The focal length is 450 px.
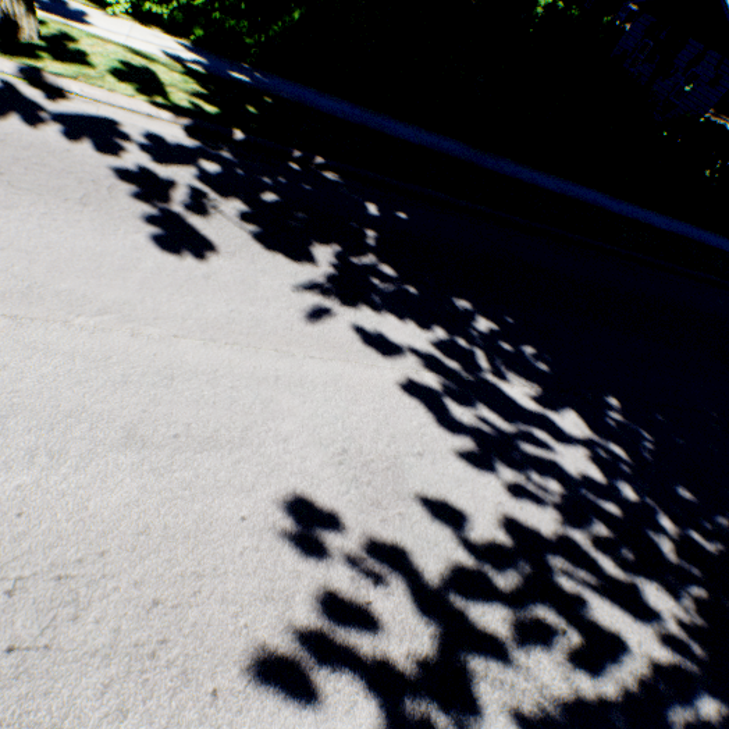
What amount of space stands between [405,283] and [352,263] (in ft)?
2.61

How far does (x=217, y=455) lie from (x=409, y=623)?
2000 millimetres

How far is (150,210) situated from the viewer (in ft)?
17.4

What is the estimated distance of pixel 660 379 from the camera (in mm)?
7363

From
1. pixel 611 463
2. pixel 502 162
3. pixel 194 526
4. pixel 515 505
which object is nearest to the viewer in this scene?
pixel 194 526

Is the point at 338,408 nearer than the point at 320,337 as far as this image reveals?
Yes

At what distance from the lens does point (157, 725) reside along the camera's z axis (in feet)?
7.72

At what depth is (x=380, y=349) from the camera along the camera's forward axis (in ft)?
17.1

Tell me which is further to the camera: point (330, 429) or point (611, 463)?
point (611, 463)

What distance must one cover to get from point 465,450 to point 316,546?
6.55 ft

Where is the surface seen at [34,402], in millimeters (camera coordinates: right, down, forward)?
(-2531, 297, 3274)

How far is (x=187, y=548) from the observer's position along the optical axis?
302 cm

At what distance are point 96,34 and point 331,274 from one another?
6.15m

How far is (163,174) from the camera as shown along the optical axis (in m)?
5.89

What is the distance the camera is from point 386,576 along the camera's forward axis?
3.45 metres

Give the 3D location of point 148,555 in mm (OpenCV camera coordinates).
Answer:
(-1484, 1313, 2896)

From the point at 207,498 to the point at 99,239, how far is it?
314 centimetres

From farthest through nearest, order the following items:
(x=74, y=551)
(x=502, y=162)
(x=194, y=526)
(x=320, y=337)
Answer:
(x=502, y=162)
(x=320, y=337)
(x=194, y=526)
(x=74, y=551)

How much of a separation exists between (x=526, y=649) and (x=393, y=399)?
2.50 meters

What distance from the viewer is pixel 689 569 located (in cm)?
477

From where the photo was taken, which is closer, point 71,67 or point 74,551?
point 74,551

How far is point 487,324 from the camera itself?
6471 mm

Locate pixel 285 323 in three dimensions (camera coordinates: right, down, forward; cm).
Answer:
(-87, -44, 491)
